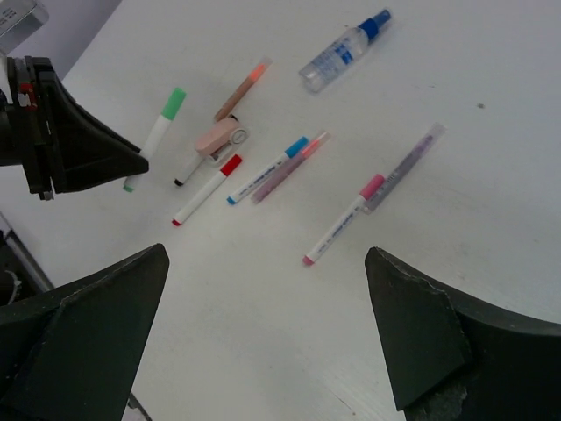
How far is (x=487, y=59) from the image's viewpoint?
36.8 cm

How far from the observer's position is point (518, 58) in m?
0.36

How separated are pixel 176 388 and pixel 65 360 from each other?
0.35 metres

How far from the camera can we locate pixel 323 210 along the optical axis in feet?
1.26

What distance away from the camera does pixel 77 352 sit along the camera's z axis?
8.5 cm

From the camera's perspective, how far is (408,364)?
0.10 m

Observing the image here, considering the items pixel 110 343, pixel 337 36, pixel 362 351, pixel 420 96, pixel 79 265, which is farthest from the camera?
pixel 79 265

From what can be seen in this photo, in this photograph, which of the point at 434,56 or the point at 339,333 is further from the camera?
the point at 434,56

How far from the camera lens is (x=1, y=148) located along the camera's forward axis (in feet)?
0.85

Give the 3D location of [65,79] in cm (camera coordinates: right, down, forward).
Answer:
(-43.2, -27.3, 68.0)

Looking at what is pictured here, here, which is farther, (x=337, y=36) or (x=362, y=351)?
(x=337, y=36)

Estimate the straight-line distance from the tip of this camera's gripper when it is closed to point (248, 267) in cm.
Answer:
25.2

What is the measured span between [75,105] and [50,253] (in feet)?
1.10

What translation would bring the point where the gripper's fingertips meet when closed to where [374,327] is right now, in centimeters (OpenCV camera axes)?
(9.6, 9.0, 17.7)

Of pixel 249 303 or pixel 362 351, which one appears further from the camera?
pixel 249 303

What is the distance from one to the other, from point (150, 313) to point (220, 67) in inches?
18.45

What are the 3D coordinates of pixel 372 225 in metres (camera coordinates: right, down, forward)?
(0.095, 0.010, 0.358)

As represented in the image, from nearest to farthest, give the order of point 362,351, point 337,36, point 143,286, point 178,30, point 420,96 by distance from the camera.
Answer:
point 143,286, point 362,351, point 420,96, point 337,36, point 178,30

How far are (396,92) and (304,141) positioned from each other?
120 mm

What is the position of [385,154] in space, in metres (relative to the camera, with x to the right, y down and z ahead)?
(0.115, -0.067, 0.377)

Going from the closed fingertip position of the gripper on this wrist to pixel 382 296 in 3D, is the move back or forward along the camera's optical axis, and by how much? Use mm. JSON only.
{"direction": "back", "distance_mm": 20}

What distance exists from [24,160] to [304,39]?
37.3 cm

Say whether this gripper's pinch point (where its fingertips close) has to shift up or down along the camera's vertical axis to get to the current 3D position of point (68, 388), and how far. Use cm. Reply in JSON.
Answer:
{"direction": "down", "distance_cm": 2.5}

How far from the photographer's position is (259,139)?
17.63 inches

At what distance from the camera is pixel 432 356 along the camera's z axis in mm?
88

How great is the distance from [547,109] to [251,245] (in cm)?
33.3

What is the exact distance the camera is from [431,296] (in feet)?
0.30
